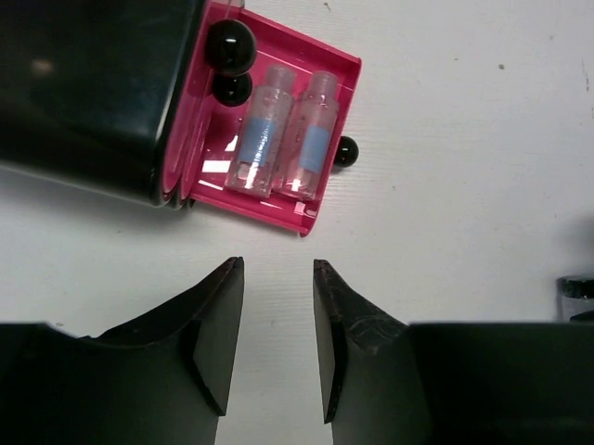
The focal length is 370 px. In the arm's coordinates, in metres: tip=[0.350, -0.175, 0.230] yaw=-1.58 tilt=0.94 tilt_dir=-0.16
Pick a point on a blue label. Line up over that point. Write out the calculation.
Blue label: at (316, 144)
Spot straight below the gripper: (244, 251)
Gap right in the image ≈ 0.059 m
Gap up in the image ≈ 0.097 m
Image right, in the arm's axes = (cos(yaw), sin(yaw)) = (cos(-1.58), sin(-1.58)) = (-0.009, -1.000)
Image up, in the arm's axes = (-sin(yaw), cos(yaw)) = (1.000, -0.009)
Move = gap right * image right + gap up * image up = 0.059 * (-0.009, -1.000) + 0.097 * (1.000, -0.009) = (0.096, -0.060) m
Goal = tip + move = (0.350, -0.175) + (0.096, -0.060) = (0.446, -0.235) m
Distance to move = sqrt(0.096^2 + (-0.060)^2) = 0.113 m
Lined up before moving (within 0.02 m)? 0.113 >= 0.02, so no
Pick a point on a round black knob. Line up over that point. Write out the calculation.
Round black knob: at (232, 51)
Spot straight below the gripper: (244, 251)
Gap right in the image ≈ -0.017 m
Gap up in the image ≈ 0.120 m
Image right, in the arm's axes = (cos(yaw), sin(yaw)) = (cos(-1.58), sin(-1.58)) = (-0.009, -1.000)
Image up, in the arm's axes = (-sin(yaw), cos(yaw)) = (1.000, -0.009)
Move = gap right * image right + gap up * image up = -0.017 * (-0.009, -1.000) + 0.120 * (1.000, -0.009) = (0.120, 0.016) m
Goal = tip + move = (0.350, -0.175) + (0.120, 0.016) = (0.470, -0.159) m
Distance to move = sqrt(0.120^2 + 0.016^2) = 0.121 m
Lined up before moving (within 0.02 m)? 0.121 >= 0.02, so no
